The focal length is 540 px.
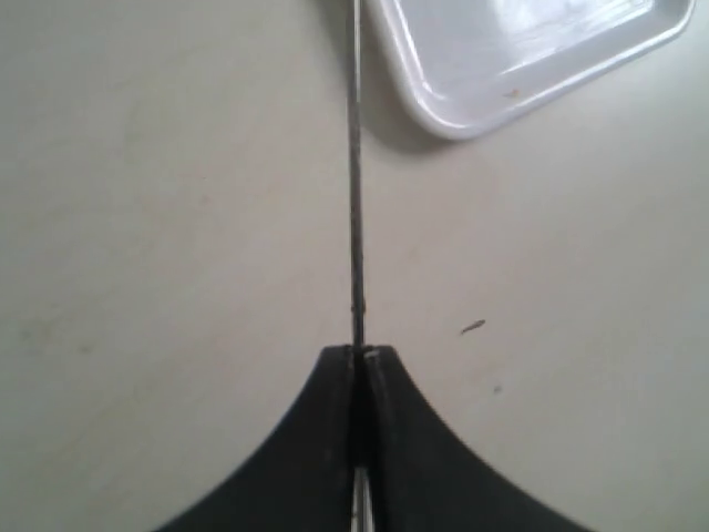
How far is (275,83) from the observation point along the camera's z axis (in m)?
0.193

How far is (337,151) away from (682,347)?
234mm

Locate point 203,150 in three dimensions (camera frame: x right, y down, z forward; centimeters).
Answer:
(-5.0, -3.0, 18.2)

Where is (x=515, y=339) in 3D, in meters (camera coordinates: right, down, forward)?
(0.074, 0.045, 0.248)

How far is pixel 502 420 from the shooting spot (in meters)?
0.246

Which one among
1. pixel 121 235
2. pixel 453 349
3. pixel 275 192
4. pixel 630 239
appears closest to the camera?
pixel 121 235

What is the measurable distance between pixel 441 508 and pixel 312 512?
1.4 cm

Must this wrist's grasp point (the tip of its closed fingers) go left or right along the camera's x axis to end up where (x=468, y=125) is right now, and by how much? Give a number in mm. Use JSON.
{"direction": "right", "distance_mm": 45}

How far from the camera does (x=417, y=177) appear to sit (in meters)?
0.221

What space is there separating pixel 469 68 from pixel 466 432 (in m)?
0.155

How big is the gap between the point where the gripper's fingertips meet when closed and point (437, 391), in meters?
0.118

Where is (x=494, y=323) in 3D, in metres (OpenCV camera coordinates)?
(0.063, 0.036, 0.242)

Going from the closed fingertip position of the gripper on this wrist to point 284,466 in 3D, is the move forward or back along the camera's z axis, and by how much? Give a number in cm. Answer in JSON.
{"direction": "back", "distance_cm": 4.7}

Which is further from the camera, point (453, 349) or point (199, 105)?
point (453, 349)

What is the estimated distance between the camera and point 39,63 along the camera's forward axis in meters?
0.161

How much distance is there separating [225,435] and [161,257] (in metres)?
0.063

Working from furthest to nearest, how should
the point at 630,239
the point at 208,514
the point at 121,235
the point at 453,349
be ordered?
the point at 630,239
the point at 453,349
the point at 121,235
the point at 208,514

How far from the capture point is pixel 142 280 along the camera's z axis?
174 mm

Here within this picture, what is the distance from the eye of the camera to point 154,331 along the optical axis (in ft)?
0.575

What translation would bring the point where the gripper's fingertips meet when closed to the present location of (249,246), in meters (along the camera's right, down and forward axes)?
(-0.037, -0.030, 0.070)

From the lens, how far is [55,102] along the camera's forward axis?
0.163 meters

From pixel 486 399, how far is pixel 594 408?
0.071 m

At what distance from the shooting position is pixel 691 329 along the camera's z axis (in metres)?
0.309

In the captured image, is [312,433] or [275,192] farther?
[275,192]

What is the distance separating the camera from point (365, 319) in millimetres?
211

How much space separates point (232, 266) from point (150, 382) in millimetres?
45

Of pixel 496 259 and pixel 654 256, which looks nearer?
pixel 496 259
